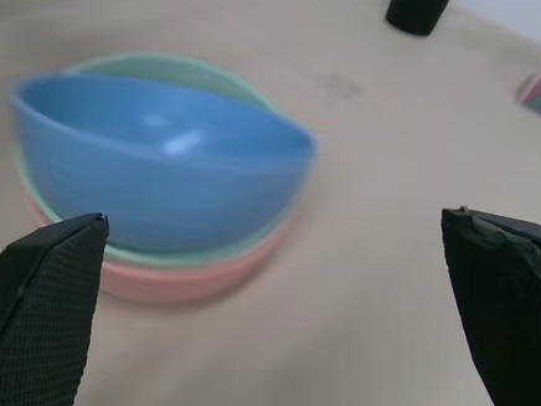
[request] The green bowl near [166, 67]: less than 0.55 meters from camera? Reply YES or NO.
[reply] YES
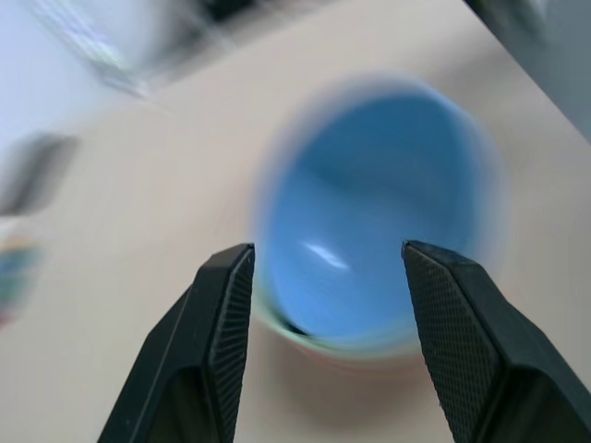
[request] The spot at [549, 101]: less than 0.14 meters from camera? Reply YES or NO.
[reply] NO
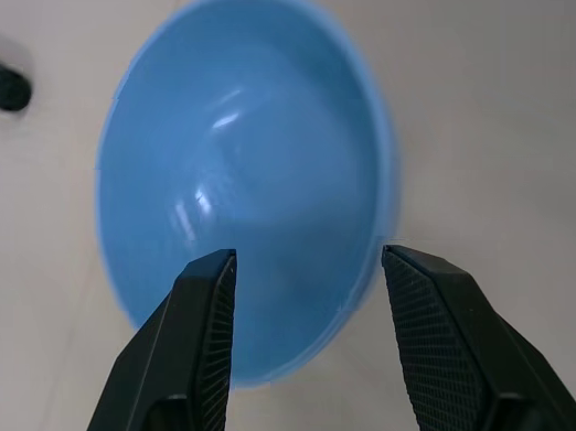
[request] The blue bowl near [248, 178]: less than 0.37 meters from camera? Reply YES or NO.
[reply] YES
